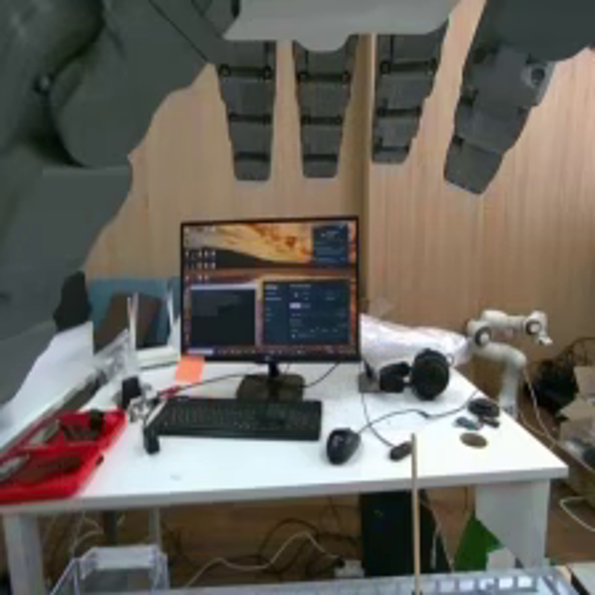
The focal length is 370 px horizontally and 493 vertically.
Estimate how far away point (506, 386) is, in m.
2.433
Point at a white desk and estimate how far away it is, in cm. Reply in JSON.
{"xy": [436, 458], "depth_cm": 77.9}
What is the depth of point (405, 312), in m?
2.518
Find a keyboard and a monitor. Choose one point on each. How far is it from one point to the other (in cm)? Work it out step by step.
Keyboard: at (237, 418), depth ≈ 91.7 cm
Monitor: at (269, 290), depth ≈ 105.2 cm
Offset across the image ≈ 25.3 cm
Depth offset = 105.2 - 91.7 = 13.5 cm
Total distance = √(offset across the image² + depth offset²) = √(25.3² + 13.5²) = 28.7 cm
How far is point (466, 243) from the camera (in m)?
2.509
